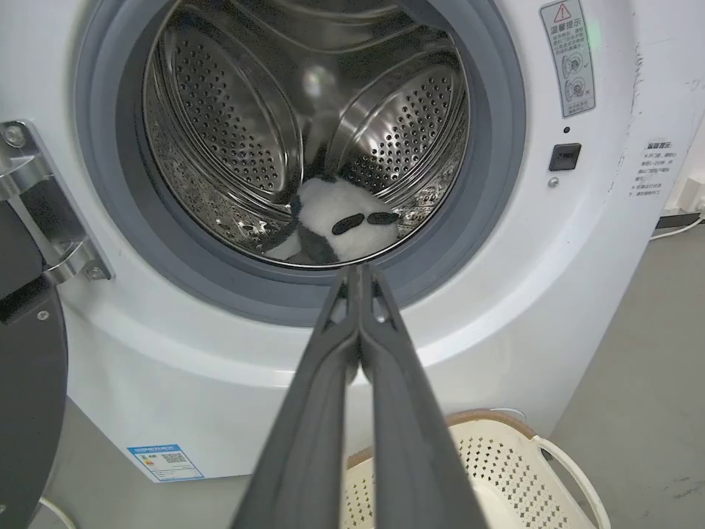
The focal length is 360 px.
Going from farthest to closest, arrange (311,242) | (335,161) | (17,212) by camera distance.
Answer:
(335,161), (311,242), (17,212)

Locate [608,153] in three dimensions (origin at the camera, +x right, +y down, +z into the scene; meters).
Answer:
(0.205, -0.090, 0.274)

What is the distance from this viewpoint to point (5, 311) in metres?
0.26

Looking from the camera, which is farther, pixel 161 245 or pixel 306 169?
pixel 306 169

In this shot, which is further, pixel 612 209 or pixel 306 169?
pixel 306 169

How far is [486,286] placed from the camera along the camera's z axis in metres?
0.36

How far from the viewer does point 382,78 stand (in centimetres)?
60.1

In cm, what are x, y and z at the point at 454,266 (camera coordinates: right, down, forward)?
(9.8, 0.2, 34.6)

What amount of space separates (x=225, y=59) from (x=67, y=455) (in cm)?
71.1

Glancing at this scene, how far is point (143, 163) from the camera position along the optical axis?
32.8 cm

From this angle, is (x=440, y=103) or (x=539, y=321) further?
(x=440, y=103)

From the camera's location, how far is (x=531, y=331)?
0.38 meters

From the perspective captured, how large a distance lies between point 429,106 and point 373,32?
0.504 feet

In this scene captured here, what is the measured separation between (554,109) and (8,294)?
1.400 ft

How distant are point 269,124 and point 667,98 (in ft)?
1.83

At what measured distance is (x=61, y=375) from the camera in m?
0.30

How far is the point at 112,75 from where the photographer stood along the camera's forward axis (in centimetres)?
23.3

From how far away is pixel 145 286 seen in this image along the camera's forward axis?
343 millimetres

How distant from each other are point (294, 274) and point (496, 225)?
0.24 m

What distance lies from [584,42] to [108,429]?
0.63m

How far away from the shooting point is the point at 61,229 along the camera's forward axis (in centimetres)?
29.5

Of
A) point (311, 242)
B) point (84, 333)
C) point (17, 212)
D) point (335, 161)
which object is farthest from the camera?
point (335, 161)

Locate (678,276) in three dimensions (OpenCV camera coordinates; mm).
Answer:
(797, 31, 825)
